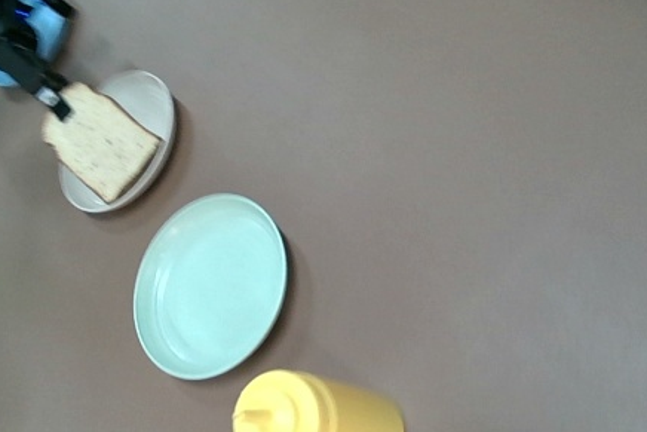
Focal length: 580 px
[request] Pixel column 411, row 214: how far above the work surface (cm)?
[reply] 0.0 cm
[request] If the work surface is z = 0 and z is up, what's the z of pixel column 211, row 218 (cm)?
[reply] 1.5 cm
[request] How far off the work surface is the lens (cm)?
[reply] 47.2 cm
